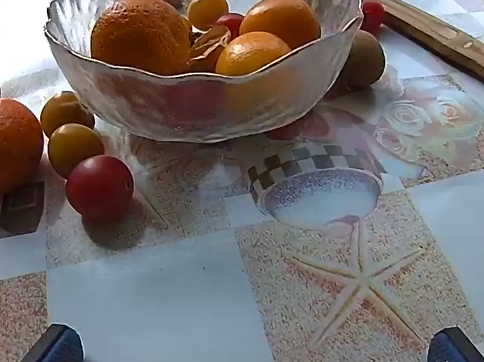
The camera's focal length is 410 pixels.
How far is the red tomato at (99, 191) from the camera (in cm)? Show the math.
True size ~ 2.2 cm
Endpoints: (99, 155), (99, 220)
Apparent size = 220 - 155 = 65 px
Depth = focal length * true size / apparent size = 410 * 2.2 / 65 = 13.9 cm
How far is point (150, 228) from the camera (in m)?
0.137
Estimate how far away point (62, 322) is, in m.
0.117
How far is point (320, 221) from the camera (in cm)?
13.9
